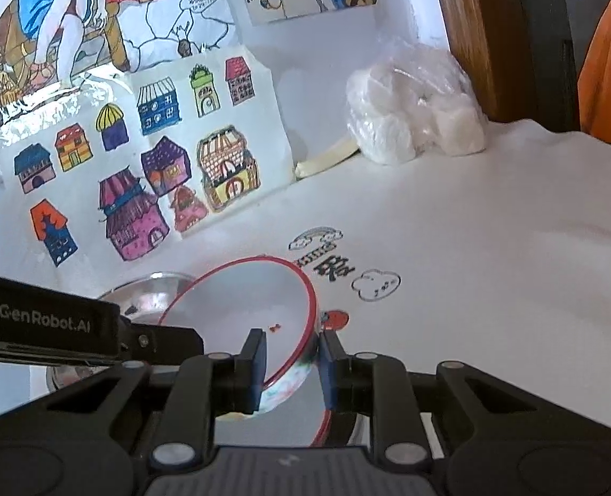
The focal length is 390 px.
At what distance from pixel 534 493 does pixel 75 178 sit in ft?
1.585

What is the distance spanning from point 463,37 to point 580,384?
23.29 inches

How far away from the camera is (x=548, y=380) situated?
202 millimetres

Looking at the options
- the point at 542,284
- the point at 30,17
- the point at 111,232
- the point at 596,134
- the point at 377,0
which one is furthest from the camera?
the point at 596,134

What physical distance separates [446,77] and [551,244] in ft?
0.947

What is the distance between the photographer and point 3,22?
0.943 feet

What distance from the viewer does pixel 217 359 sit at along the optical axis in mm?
97

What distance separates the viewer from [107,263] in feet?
1.487

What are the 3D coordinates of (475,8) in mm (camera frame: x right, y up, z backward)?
(285, 394, -524)

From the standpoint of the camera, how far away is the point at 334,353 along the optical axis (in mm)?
112

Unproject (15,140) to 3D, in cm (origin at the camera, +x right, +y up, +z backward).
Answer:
(-32.5, 12.1, -34.4)

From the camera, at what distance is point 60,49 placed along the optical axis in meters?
0.343

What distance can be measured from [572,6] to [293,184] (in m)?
0.655

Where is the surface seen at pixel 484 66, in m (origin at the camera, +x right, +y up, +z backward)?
(0.308, 0.308, -0.576)

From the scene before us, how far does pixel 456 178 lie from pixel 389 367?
0.426m

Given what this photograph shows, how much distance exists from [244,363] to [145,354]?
5.0 cm

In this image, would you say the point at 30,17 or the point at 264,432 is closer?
the point at 264,432

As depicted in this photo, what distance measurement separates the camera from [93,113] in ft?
1.282

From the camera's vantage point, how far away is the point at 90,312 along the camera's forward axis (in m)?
0.106

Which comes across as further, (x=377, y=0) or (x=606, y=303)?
(x=377, y=0)

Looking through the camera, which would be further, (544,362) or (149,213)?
(149,213)

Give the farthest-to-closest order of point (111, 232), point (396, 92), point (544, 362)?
point (396, 92) > point (111, 232) > point (544, 362)

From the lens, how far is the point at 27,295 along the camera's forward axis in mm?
87
